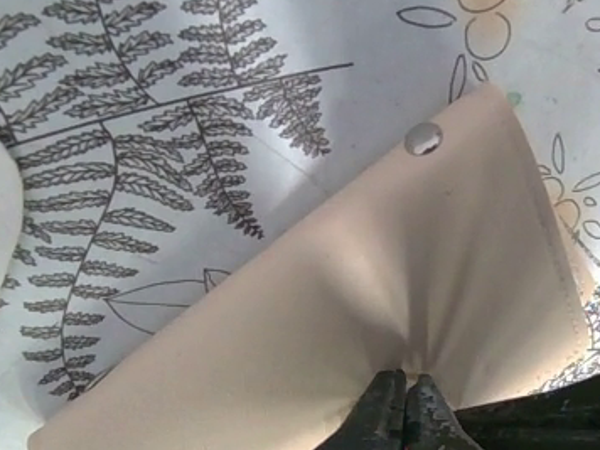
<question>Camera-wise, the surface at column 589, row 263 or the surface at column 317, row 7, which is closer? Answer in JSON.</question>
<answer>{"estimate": "surface at column 317, row 7"}</answer>
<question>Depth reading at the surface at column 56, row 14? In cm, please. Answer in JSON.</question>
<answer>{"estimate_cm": 10.8}</answer>
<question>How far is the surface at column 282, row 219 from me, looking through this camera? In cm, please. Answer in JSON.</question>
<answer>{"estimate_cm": 13.6}</answer>
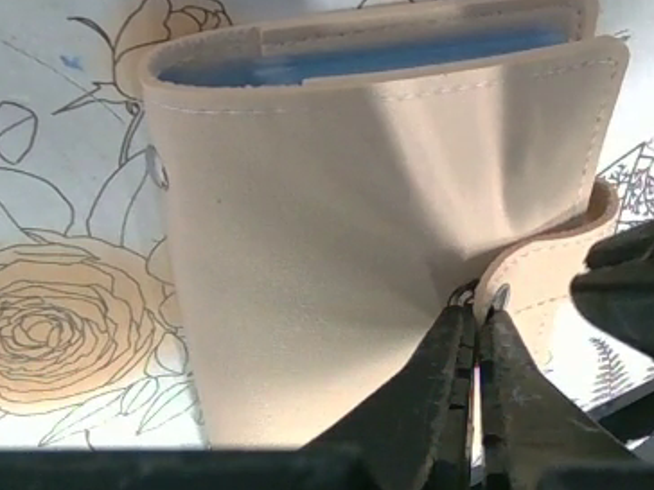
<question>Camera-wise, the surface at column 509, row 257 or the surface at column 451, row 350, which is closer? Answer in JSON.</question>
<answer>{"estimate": "surface at column 451, row 350"}</answer>
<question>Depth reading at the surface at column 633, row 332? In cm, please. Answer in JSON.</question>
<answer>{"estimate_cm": 11.6}</answer>
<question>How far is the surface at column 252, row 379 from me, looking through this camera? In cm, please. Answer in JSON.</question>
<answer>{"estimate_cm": 14.8}</answer>
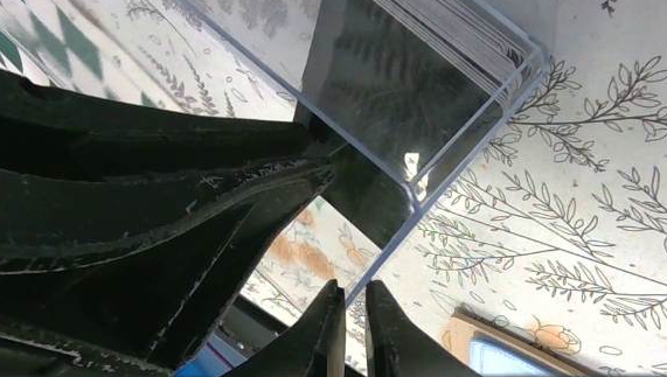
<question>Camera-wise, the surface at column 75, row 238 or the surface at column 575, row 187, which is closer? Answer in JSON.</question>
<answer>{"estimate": "surface at column 75, row 238"}</answer>
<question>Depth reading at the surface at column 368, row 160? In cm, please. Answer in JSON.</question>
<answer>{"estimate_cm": 16.1}</answer>
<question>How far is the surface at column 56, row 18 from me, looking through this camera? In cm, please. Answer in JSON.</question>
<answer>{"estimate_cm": 33.0}</answer>
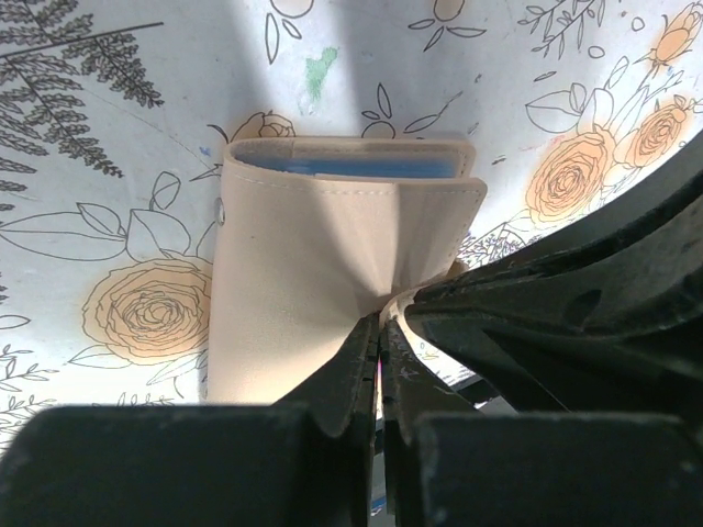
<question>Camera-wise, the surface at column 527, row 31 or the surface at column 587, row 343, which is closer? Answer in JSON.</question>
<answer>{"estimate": "surface at column 587, row 343"}</answer>
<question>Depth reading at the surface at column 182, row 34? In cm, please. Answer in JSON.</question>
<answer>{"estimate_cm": 9.8}</answer>
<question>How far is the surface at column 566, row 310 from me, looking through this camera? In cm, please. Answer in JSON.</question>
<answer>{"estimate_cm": 8.3}</answer>
